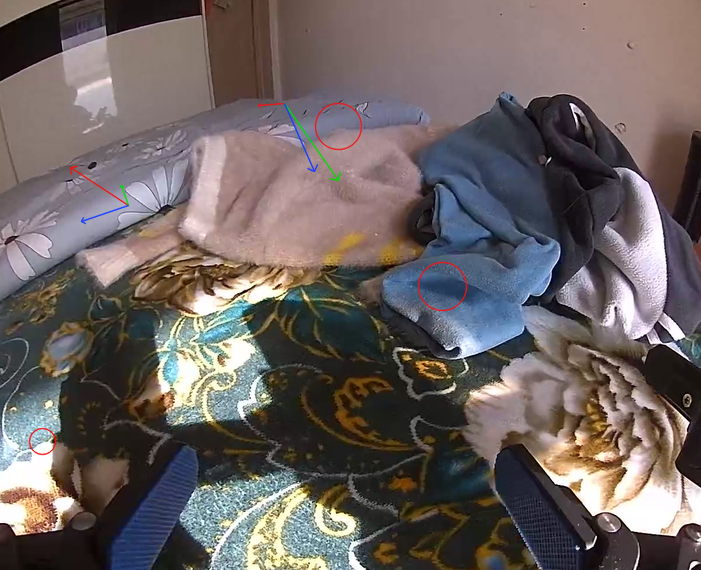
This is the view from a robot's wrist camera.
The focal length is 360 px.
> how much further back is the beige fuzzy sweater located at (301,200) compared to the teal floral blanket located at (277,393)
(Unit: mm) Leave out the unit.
145
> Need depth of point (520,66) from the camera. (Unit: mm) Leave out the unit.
1400
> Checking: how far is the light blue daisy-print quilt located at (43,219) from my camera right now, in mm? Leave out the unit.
440
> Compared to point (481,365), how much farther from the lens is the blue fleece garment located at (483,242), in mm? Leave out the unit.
54
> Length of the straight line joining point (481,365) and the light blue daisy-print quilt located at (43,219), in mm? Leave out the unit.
668
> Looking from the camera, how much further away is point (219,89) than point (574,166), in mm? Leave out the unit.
2634
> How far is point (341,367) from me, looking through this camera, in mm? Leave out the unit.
241
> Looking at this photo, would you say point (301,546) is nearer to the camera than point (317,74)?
Yep.
